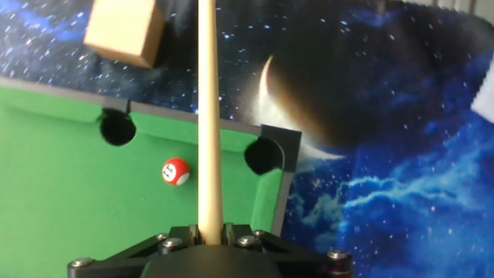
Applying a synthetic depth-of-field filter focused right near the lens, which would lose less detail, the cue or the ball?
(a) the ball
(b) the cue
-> b
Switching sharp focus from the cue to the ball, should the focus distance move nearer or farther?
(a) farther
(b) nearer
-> a
